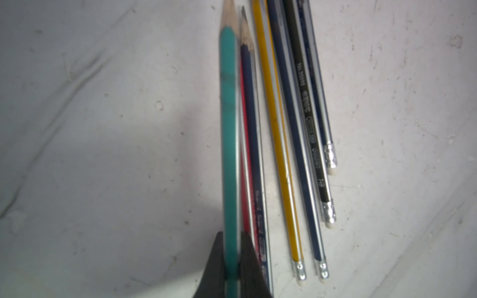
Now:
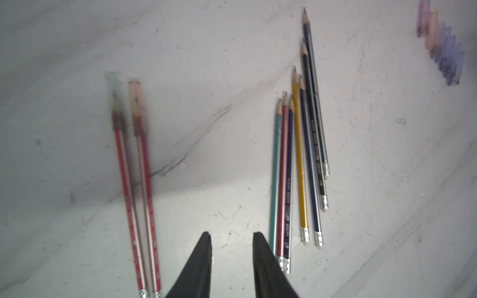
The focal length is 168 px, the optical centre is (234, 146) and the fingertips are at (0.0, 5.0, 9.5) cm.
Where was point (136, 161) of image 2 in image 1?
out of view
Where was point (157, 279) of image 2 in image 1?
out of view
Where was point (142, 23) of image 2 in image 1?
out of view
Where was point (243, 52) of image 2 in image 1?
out of view
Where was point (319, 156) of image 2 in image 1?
[317, 136]
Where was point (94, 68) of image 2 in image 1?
out of view
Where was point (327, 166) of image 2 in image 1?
[332, 150]
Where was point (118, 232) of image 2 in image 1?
out of view
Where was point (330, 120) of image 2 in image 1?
[334, 59]
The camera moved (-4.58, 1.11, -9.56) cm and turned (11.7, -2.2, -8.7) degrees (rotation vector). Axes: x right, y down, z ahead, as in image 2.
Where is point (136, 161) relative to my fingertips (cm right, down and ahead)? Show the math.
Match in image 1: out of view, so can't triangulate
Depth by eye ≈ 15.7 cm
Right of the camera ≈ -9.2 cm
Down from the camera ≈ 1.2 cm
Offset = (right, down, depth) - fingertips = (-9.2, 1.2, 15.7) - (0.0, 5.0, 9.5) = (-9.2, -3.8, 6.2) cm
Between the fingers? no
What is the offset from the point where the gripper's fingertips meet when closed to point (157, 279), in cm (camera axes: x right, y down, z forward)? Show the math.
Match in image 1: out of view, so can't triangulate
Depth by eye ≈ 15.8 cm
Right of the camera ≈ -7.2 cm
Down from the camera ≈ 11.8 cm
Offset = (right, down, depth) - fingertips = (-7.2, 11.8, 15.8) - (0.0, 5.0, 9.5) = (-7.2, 6.8, 6.3) cm
Between the fingers? no
